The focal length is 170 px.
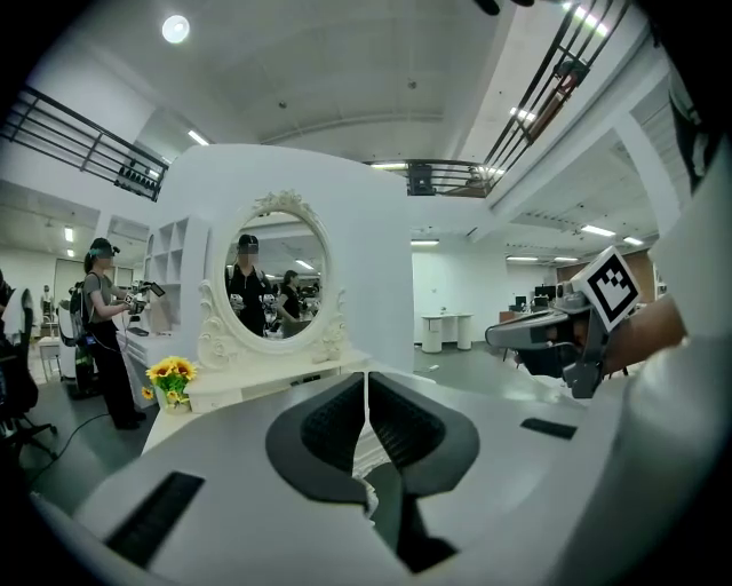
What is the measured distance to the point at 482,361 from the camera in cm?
287.3

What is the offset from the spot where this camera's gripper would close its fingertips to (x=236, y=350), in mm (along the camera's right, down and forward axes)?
(-491, 173, 429)

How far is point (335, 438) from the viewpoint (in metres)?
0.071

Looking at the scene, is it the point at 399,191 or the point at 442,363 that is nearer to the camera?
the point at 399,191

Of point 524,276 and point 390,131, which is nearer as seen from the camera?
point 390,131

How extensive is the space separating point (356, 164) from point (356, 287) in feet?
3.146

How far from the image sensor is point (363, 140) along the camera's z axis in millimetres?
3543

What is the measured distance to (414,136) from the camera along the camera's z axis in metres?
3.269

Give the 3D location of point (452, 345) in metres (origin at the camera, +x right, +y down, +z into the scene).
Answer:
(1.999, 1.264, 3.648)

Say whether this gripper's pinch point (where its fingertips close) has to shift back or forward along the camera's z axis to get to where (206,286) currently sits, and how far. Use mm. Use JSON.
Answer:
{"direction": "forward", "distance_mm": 365}

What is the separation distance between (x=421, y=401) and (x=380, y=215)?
1.222 m

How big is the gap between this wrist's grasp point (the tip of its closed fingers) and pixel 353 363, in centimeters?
67.2

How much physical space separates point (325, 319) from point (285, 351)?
228mm

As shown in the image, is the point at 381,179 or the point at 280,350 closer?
the point at 280,350

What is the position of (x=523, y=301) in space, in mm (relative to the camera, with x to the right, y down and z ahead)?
(4268, 303, 3725)

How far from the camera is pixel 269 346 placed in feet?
2.010

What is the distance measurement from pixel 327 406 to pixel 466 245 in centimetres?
479.3

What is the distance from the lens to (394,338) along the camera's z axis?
3.597 feet

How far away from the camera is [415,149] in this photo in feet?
11.476

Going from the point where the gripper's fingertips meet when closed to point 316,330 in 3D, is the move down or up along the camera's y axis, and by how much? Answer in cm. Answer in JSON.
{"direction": "down", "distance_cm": 12.7}

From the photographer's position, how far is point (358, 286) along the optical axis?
1079 millimetres

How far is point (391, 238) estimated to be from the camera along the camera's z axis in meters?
1.146

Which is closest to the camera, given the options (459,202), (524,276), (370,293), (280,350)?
(280,350)

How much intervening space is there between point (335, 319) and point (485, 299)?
424.2 cm

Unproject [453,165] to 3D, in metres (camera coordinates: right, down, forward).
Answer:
(1.803, -2.573, 2.869)

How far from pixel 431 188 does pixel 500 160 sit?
160.3cm

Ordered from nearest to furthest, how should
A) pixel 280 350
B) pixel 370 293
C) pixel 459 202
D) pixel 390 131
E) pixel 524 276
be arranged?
pixel 280 350, pixel 370 293, pixel 459 202, pixel 390 131, pixel 524 276
